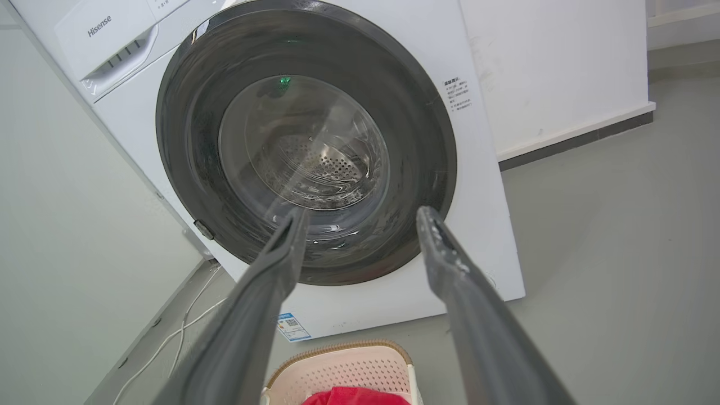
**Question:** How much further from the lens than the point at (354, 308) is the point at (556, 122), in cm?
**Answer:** 28.3 centimetres.

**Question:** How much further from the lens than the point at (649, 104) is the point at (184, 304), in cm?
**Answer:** 39.6 centimetres.

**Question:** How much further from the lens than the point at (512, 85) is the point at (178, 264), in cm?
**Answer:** 40.2 centimetres.

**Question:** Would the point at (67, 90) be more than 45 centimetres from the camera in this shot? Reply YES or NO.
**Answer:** YES.

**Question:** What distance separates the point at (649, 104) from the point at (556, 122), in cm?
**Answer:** 30.7 centimetres.

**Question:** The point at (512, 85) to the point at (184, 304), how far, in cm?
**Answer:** 163.6 centimetres.

